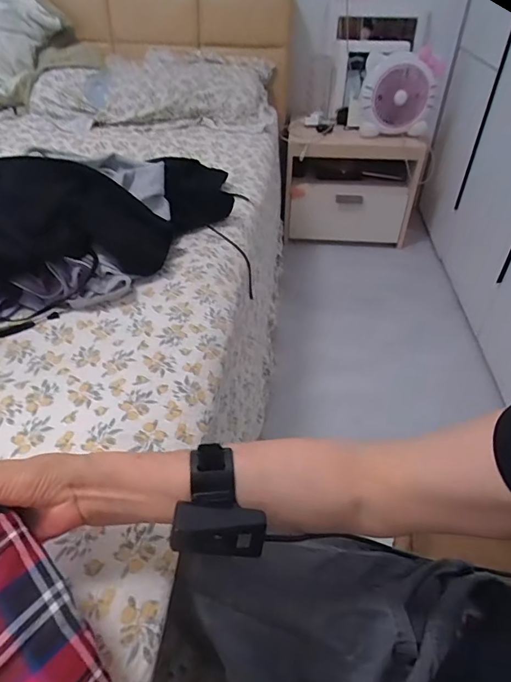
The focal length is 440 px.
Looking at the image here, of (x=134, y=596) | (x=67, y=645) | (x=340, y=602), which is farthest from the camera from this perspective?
(x=340, y=602)

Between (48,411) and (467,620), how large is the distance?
19.79 inches

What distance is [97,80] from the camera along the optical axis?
1.298 metres

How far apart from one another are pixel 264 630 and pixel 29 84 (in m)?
1.486

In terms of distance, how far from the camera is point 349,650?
1.362ft

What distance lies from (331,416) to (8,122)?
1300mm

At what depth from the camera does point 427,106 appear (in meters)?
1.472

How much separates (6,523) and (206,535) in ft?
0.492

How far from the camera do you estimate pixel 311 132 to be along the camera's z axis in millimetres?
1543

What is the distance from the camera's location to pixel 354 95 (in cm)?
154.2

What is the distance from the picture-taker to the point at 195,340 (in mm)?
629

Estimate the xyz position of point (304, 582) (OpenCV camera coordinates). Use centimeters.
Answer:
(4.8, 23.7, 43.1)

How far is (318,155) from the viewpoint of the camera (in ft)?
5.065

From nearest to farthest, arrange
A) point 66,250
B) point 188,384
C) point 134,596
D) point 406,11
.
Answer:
point 134,596 → point 188,384 → point 66,250 → point 406,11

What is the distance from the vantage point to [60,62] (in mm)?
1333

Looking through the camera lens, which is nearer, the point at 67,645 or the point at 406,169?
the point at 67,645

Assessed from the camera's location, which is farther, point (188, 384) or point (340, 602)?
point (188, 384)

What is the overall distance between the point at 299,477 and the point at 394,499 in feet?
0.244

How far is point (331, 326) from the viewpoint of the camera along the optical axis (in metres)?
1.600

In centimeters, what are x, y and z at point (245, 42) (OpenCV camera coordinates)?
(-3.0, -88.0, 129.5)

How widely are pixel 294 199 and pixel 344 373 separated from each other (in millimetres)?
694

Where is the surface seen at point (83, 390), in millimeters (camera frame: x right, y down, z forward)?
(-215, 61, 549)

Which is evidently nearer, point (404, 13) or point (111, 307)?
point (111, 307)
